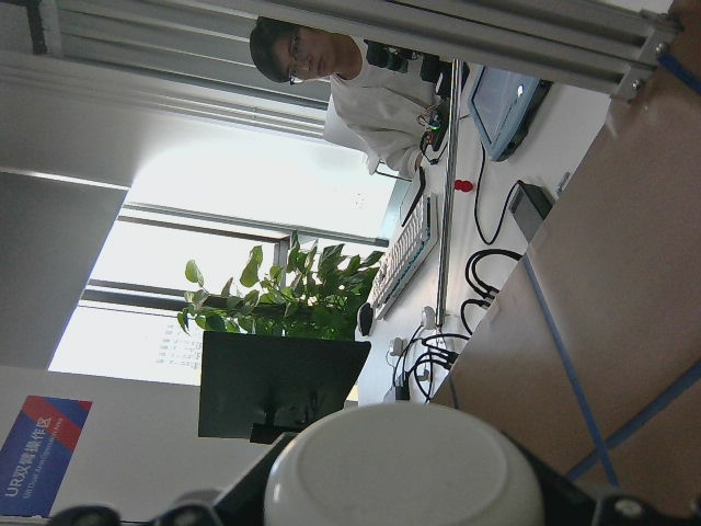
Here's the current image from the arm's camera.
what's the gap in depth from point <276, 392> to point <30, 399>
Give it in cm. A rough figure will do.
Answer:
That's about 133 cm.
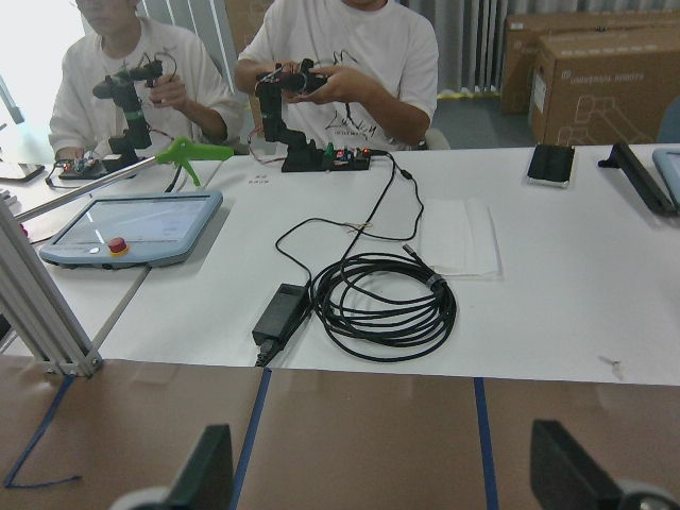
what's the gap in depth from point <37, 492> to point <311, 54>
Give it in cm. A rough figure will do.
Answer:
That's about 88 cm.
